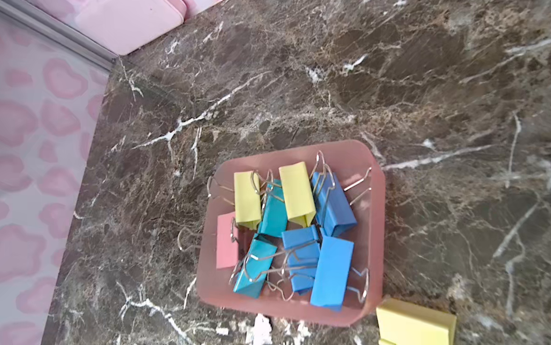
Q1. Checking: how far is pixel [333, 40] from my camera right now? Answer in cm.
A1. 35.0

Q2. How far back from the lens is pixel [451, 2]? Answer in cm.
A2. 27.1

Q3. Find how much deeper pixel [258, 49] is than pixel [247, 285] in this image. Answer in cm.
A3. 12.7

Q4. Checking: how far is pixel [19, 72] from my camera right now? Answer in cm.
A4. 65.3

Q5. What's the range from the camera to pixel [437, 315]? Answer in cm.
A5. 20.1

Q6. How far does the camera sit from pixel [509, 117]? Answer in cm.
A6. 21.4

Q7. What distance is there between pixel [437, 315] and pixel [19, 72]? Answer in cm.
A7. 76.1

